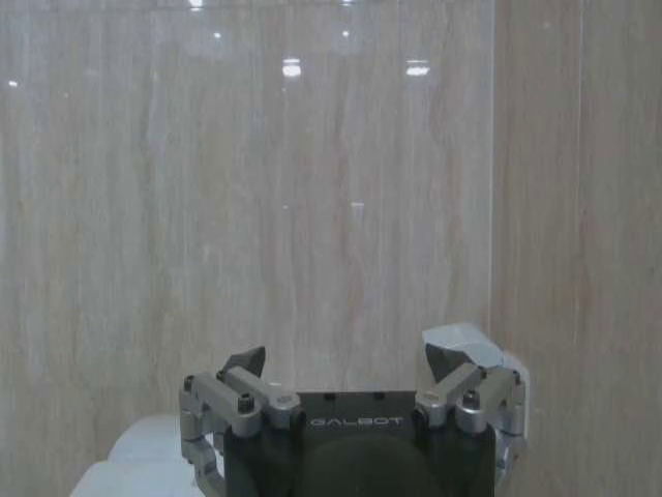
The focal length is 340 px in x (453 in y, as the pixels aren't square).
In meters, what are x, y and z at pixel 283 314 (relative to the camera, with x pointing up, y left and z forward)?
(-0.087, 0.098, 0.650)

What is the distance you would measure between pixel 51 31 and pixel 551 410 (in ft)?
3.448

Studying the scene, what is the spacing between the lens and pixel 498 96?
1.981ft

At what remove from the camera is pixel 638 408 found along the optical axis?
0.321 m

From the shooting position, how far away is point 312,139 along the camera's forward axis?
0.642 meters

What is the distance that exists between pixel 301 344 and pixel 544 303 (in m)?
0.410

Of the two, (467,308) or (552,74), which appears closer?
(552,74)

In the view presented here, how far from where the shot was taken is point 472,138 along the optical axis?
2.026 ft

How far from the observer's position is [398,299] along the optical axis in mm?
631

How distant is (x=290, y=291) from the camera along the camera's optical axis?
0.649 meters

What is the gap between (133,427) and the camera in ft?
1.988

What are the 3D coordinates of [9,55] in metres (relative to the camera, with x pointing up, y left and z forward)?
(0.314, 0.684, 0.700)

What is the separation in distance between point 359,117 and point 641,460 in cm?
52.8

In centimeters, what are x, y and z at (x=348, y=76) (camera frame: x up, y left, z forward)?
(25.5, -2.6, 63.6)

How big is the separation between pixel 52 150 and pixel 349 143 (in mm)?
616

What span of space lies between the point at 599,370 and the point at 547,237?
0.145 meters

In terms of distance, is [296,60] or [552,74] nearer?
[552,74]

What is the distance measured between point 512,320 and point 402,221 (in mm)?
225

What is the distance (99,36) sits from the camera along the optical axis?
2.235 ft

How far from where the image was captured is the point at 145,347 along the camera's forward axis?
2.202 feet
